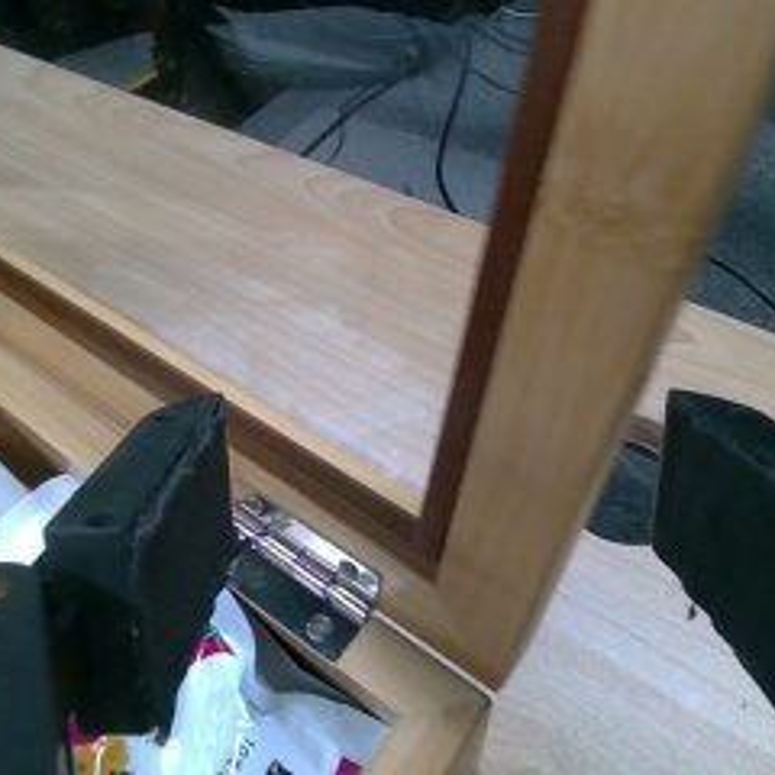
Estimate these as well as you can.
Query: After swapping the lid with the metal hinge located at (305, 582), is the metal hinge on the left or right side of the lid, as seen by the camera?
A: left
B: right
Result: B
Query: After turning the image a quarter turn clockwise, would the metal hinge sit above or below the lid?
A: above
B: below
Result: A
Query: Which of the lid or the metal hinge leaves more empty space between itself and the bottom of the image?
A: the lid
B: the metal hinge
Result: A
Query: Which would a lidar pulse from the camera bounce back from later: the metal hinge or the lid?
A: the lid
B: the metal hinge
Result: A
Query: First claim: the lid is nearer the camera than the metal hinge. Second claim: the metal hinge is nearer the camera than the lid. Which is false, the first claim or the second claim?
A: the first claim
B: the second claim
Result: A
